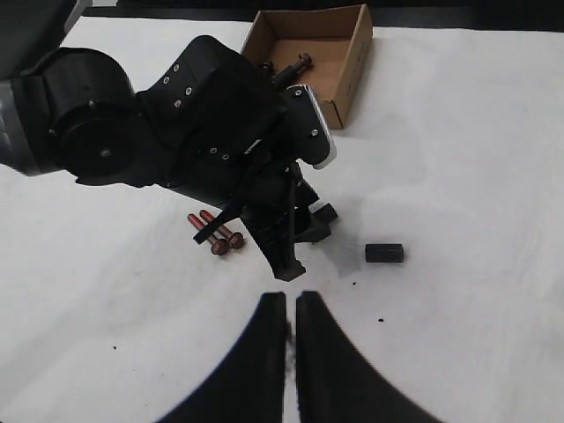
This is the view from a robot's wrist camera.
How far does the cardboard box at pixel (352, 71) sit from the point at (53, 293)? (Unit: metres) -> My estimate is 0.446 metres.
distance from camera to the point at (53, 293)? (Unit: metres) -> Looks like 0.529 metres.
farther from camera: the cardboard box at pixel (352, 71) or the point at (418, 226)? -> The cardboard box at pixel (352, 71) is further away.
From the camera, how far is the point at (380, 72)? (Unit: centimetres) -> About 53.2 centimetres.
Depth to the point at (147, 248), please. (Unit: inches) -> About 20.4 inches from the camera.
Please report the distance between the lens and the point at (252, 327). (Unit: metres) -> Close to 0.092 metres.
